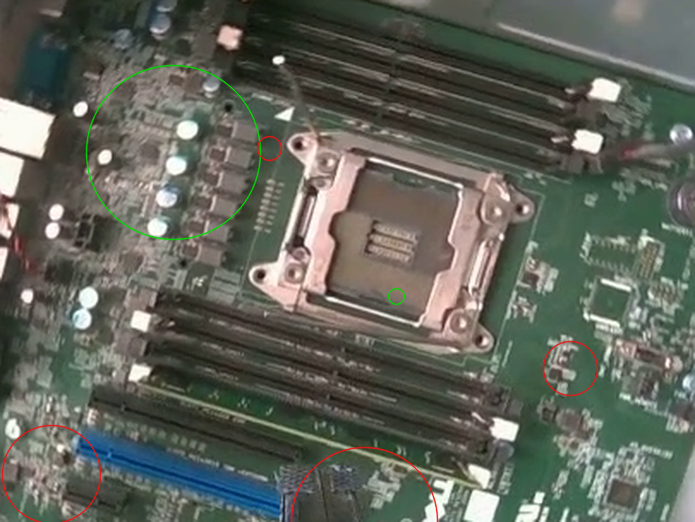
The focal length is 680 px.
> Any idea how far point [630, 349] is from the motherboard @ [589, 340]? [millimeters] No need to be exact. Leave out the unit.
16
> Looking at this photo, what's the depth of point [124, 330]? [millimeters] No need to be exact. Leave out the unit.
278
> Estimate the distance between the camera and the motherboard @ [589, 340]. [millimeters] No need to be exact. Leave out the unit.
290
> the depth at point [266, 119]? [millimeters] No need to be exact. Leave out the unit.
279
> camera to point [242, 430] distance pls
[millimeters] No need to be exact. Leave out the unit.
280
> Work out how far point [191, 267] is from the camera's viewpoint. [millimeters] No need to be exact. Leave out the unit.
279
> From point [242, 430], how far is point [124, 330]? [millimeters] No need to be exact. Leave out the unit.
65
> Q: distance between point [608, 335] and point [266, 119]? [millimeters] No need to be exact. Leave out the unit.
167
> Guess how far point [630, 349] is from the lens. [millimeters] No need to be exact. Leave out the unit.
286
